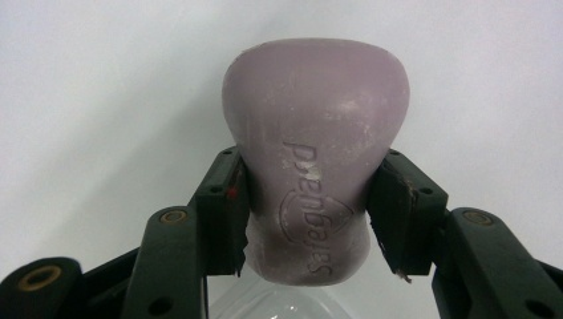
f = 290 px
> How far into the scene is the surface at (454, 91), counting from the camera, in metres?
Its depth is about 0.146 m.
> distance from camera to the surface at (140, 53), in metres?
It's about 0.159 m away.
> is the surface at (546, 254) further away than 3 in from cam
yes
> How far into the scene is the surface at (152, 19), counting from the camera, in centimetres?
Maybe 15.7 cm.
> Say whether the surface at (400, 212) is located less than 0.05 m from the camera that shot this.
no
